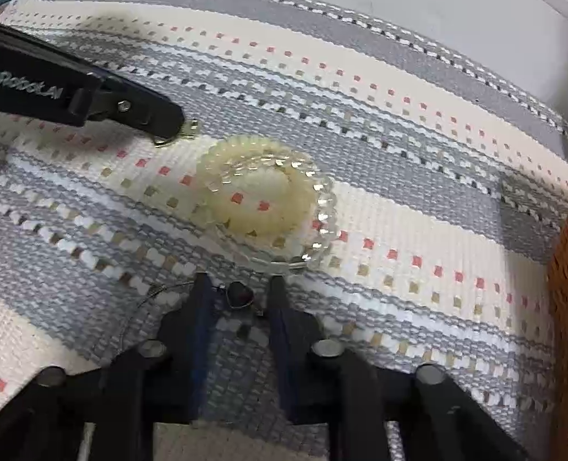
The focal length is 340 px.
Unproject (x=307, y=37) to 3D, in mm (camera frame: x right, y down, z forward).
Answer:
(21, -142, 222)

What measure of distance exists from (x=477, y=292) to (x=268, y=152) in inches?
4.94

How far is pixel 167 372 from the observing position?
73 mm

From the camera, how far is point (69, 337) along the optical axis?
108 millimetres

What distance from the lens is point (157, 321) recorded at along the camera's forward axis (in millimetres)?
119

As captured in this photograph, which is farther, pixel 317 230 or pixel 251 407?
pixel 317 230

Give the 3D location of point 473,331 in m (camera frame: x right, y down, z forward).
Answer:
(0.090, 0.049, 0.138)

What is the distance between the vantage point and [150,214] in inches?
5.52

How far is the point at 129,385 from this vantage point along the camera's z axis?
0.064 metres

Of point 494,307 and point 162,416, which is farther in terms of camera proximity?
point 494,307

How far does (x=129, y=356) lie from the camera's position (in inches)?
2.86

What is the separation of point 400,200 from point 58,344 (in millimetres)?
171

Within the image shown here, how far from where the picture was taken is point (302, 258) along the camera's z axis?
0.142 metres

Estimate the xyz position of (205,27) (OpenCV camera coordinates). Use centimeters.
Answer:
(-5.5, -15.0, 21.4)

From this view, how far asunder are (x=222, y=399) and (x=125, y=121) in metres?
0.117

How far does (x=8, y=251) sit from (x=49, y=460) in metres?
0.114

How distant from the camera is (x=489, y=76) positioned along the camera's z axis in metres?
0.240

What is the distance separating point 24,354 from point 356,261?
0.145 m

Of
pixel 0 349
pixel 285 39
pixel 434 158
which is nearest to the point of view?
pixel 0 349

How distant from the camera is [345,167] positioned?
0.570 ft

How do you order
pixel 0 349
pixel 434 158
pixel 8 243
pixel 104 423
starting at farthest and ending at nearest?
pixel 434 158 > pixel 8 243 > pixel 0 349 > pixel 104 423

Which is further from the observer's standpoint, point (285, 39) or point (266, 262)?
point (285, 39)

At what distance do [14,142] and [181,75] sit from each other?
113mm
